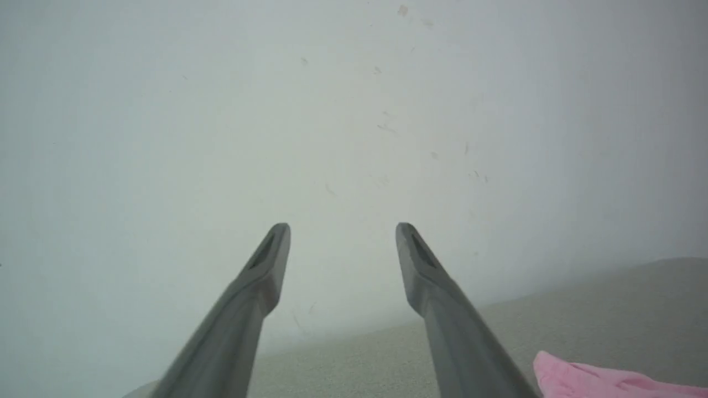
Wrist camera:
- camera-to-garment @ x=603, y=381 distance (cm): 23
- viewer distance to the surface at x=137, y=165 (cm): 45
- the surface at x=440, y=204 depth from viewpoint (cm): 49
